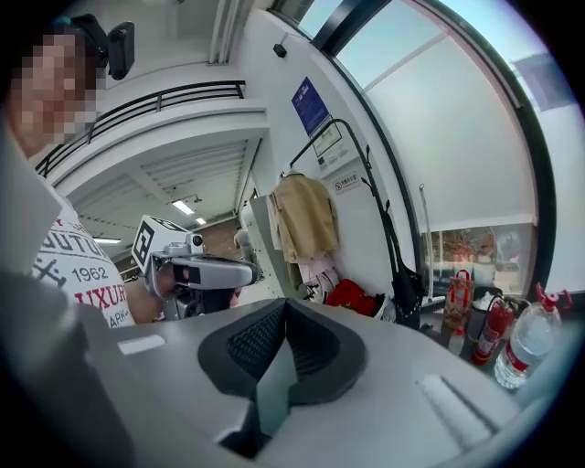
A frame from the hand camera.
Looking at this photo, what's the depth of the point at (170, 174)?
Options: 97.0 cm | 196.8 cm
196.8 cm
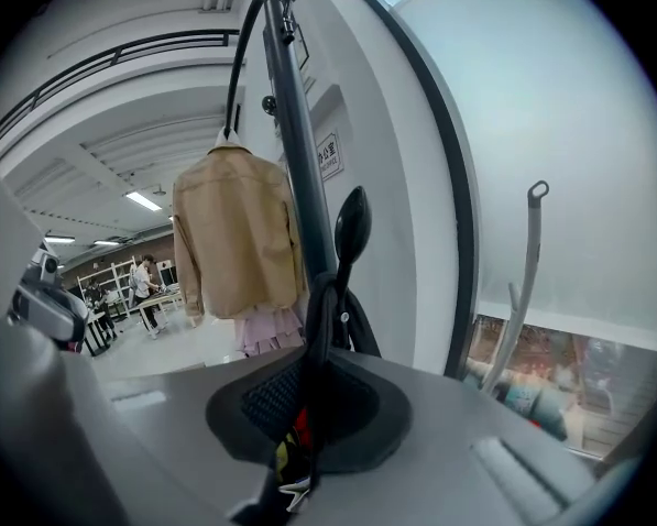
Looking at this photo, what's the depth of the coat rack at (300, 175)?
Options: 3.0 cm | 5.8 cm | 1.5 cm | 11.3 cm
11.3 cm
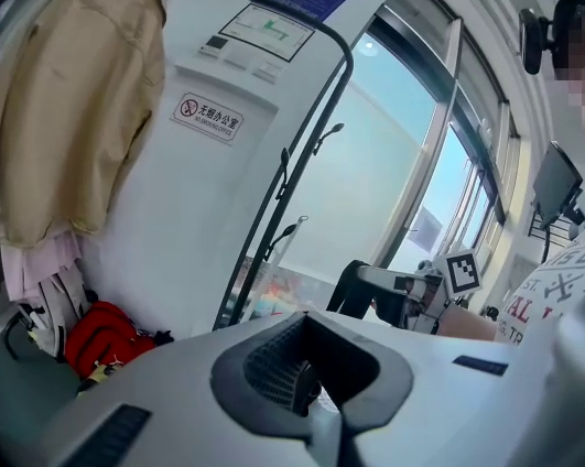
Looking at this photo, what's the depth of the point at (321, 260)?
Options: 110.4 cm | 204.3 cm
110.4 cm
